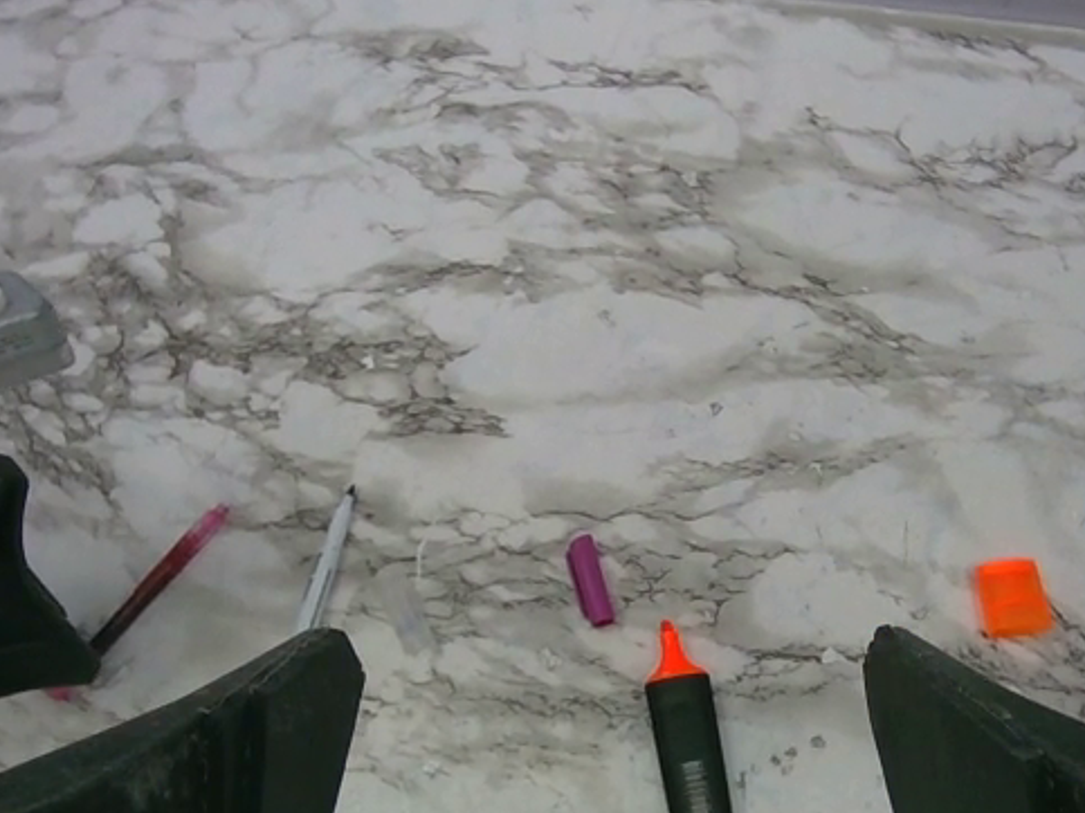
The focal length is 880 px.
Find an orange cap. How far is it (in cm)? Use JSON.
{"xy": [1016, 607], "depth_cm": 37.0}
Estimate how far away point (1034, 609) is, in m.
0.368
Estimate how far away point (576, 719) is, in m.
0.381
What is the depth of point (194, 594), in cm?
42.1
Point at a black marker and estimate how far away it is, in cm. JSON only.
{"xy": [681, 692], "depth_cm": 36.4}
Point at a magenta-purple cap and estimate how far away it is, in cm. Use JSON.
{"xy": [585, 573], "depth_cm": 39.7}
